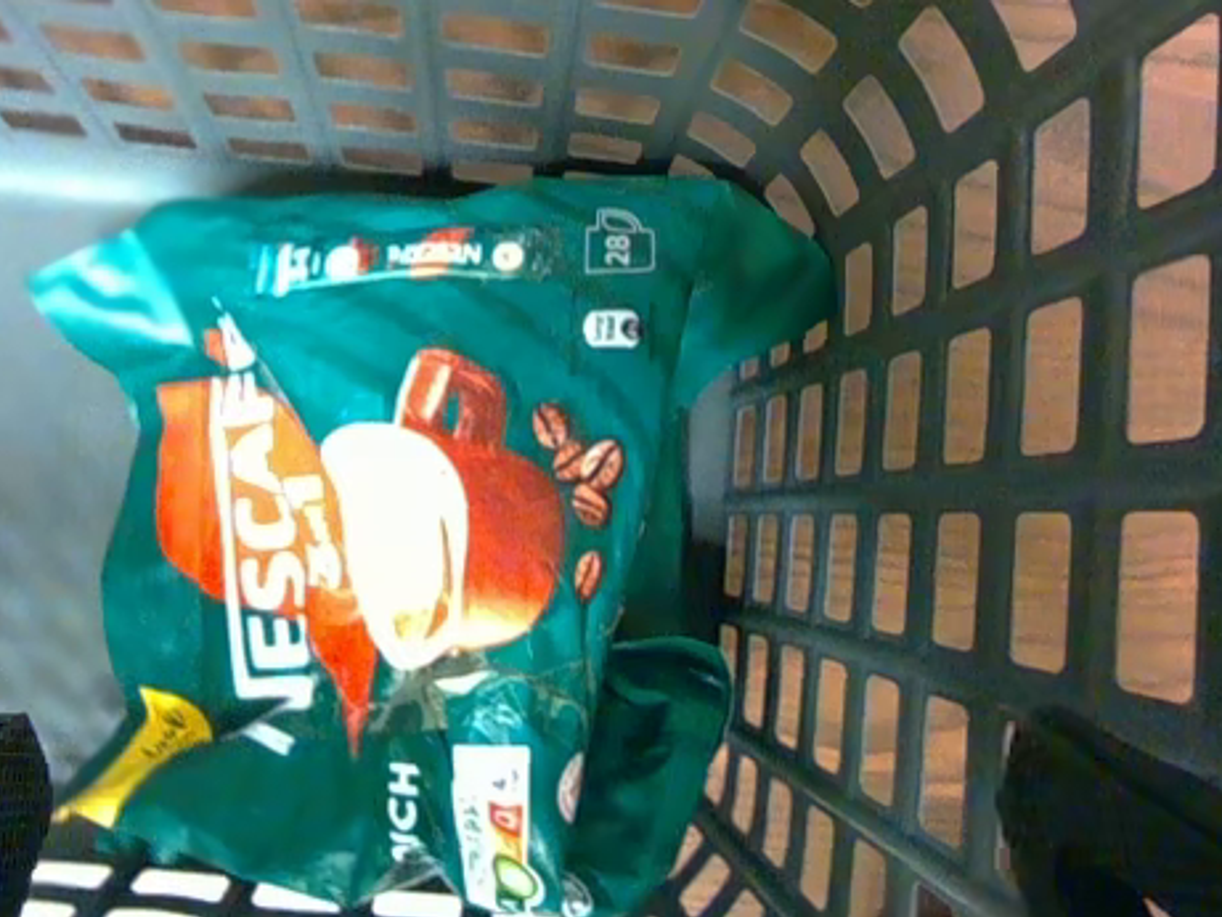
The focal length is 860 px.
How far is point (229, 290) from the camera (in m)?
0.225
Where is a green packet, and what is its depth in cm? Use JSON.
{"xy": [412, 369], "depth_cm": 20.4}
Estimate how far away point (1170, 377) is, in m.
0.340
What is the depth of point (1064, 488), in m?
0.142
